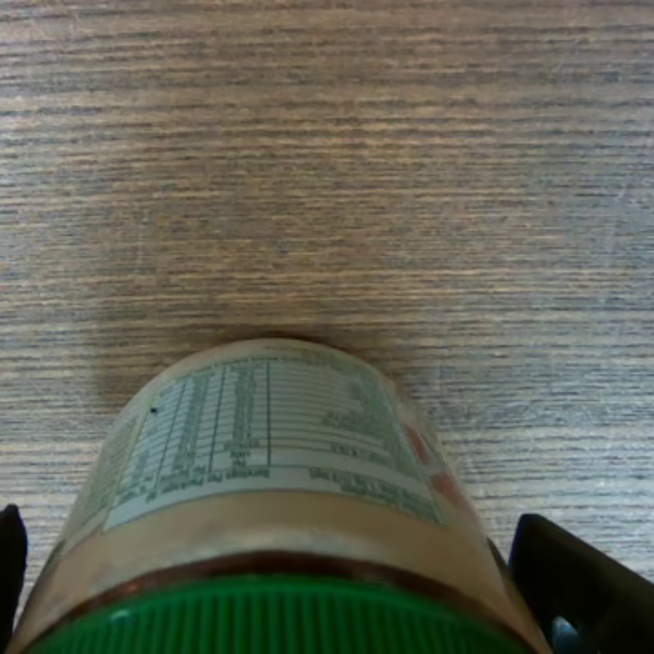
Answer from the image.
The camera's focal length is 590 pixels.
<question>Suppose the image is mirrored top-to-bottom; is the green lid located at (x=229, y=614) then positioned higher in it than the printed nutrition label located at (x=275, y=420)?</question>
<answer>Yes.</answer>
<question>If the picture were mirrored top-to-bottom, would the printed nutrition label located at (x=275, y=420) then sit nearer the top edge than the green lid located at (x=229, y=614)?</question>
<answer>No.</answer>
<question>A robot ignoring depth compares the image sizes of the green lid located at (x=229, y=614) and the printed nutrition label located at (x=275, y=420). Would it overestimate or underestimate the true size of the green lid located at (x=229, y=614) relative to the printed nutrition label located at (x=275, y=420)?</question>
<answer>Overestimate.</answer>
